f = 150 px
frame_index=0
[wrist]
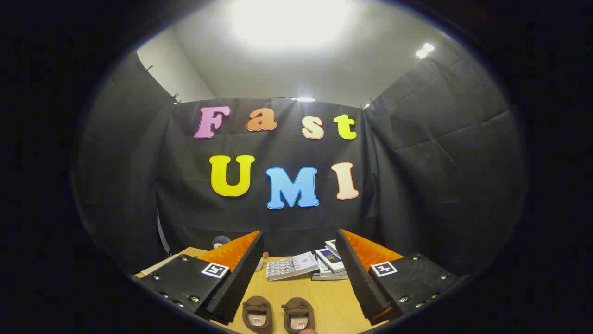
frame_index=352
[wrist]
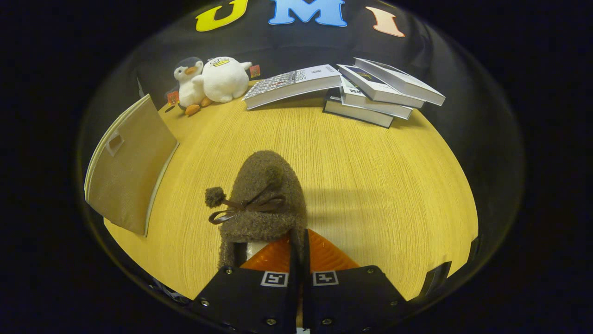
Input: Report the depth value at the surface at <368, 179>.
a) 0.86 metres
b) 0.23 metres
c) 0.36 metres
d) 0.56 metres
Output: b
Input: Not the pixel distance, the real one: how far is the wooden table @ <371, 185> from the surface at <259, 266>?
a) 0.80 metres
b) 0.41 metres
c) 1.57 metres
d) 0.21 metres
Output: d
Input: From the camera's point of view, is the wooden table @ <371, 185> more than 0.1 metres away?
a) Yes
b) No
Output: a
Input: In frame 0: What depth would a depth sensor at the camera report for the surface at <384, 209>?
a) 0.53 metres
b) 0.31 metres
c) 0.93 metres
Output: c
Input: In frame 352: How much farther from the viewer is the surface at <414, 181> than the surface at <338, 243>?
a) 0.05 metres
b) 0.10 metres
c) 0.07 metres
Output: a
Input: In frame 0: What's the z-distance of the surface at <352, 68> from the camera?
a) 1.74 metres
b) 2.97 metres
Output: a
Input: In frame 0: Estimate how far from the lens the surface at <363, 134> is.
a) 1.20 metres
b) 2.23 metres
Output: a
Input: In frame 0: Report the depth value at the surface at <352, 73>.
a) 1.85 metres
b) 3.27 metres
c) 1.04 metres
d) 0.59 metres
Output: a
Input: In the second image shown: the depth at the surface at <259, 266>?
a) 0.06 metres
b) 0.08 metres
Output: b
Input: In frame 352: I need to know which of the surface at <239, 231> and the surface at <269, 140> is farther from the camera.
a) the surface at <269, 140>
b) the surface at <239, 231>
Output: a
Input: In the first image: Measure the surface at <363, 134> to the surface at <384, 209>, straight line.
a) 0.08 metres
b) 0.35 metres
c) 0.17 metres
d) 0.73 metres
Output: d
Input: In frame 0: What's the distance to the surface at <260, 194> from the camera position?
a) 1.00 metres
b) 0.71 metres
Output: a
